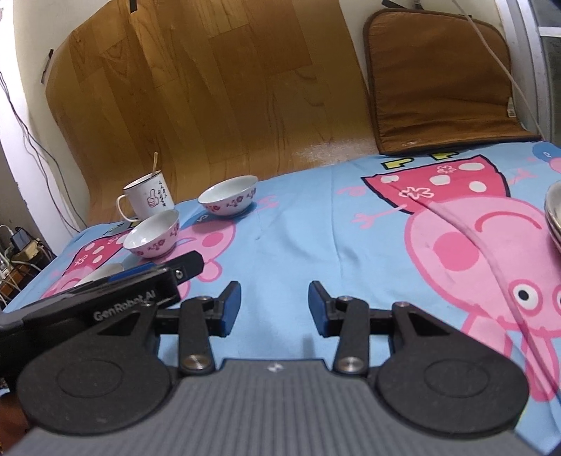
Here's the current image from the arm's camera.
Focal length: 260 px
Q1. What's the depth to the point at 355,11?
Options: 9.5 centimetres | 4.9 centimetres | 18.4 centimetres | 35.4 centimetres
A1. 35.4 centimetres

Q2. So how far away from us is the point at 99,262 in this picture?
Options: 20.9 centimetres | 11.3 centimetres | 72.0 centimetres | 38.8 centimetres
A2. 38.8 centimetres

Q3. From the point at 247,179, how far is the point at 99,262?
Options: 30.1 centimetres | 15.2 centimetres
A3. 30.1 centimetres

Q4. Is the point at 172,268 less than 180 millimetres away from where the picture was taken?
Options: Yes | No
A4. Yes

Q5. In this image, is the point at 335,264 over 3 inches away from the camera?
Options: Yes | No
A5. Yes

